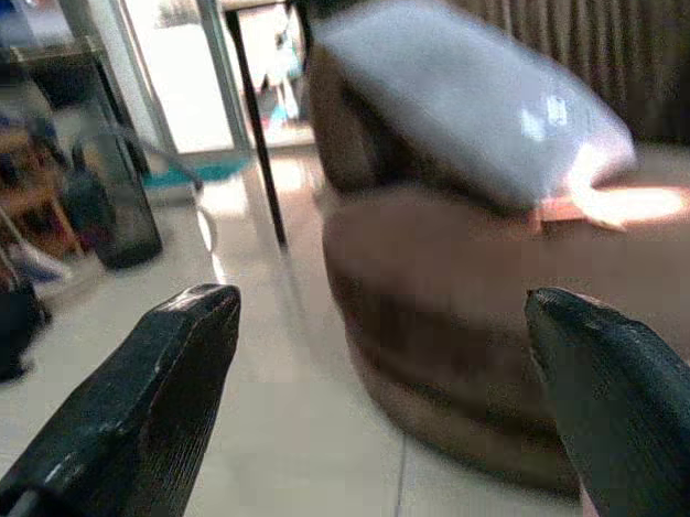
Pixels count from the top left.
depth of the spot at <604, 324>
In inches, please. 2.9 in
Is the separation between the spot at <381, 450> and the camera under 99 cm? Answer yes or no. Yes
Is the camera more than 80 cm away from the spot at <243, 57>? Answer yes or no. Yes
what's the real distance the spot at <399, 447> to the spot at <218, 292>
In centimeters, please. 75.1 cm
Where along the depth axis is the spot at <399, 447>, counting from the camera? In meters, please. 0.764 m
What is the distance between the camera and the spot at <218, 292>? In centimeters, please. 9.3 cm
